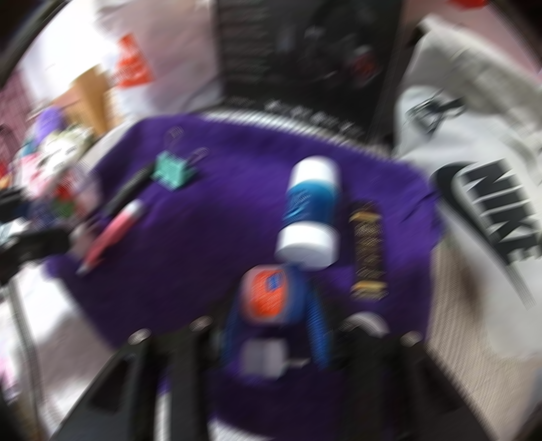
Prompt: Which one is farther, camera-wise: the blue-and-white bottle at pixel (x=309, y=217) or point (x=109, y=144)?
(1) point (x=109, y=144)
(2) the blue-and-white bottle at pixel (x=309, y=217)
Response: (1) point (x=109, y=144)

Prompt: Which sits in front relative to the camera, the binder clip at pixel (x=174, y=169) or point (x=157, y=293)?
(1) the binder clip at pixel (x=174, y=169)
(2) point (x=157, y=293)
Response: (2) point (x=157, y=293)

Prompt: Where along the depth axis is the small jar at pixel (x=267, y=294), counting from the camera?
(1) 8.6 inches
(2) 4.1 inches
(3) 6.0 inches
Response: (2) 4.1 inches

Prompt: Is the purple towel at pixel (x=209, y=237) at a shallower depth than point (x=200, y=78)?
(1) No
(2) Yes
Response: (2) Yes

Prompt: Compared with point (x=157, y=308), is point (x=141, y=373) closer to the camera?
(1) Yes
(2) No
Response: (1) Yes

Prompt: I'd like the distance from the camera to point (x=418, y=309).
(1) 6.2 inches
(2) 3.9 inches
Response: (2) 3.9 inches

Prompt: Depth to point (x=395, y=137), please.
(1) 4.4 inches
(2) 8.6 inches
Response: (2) 8.6 inches

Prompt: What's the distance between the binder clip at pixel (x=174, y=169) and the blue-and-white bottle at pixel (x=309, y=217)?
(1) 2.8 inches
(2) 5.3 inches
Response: (2) 5.3 inches

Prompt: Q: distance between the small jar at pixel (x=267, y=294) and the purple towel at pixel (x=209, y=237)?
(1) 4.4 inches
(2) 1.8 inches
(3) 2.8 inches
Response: (3) 2.8 inches

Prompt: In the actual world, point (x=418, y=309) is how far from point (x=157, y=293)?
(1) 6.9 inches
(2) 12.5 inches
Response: (1) 6.9 inches

